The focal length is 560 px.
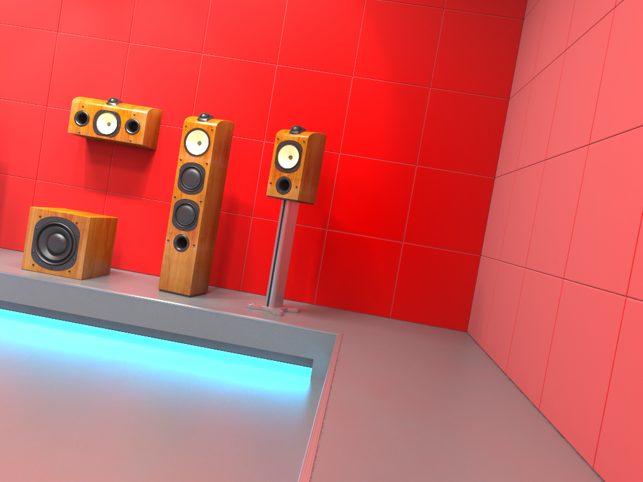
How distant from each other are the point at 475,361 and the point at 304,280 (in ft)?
4.24

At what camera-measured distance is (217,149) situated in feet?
10.4

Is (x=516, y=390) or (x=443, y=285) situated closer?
(x=516, y=390)

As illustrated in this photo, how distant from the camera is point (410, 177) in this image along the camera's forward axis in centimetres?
357

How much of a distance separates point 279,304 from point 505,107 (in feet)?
6.14

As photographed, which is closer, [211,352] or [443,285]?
[211,352]

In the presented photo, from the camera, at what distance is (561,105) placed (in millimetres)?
2438

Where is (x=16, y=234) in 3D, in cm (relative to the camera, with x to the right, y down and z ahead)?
(-208, -4, 380)

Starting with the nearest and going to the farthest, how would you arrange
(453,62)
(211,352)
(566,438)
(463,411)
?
(566,438) < (463,411) < (211,352) < (453,62)

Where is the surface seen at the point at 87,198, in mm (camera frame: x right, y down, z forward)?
(-1574, -285, 3747)

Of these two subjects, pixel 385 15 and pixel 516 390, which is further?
pixel 385 15

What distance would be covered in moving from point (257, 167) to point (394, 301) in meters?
1.25

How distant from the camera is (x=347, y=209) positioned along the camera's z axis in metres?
3.61

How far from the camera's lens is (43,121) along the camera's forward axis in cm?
376

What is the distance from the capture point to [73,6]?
3716 mm

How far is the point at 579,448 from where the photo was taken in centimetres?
169

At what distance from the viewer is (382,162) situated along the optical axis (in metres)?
3.58

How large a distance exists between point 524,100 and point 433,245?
3.37 feet

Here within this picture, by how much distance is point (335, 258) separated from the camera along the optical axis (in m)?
3.62

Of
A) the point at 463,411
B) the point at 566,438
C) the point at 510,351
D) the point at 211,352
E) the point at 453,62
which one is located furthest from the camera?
the point at 453,62

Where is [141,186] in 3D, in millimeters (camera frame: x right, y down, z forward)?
(-1200, -367, 3716)

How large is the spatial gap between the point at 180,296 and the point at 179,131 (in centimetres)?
118

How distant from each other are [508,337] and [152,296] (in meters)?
1.84
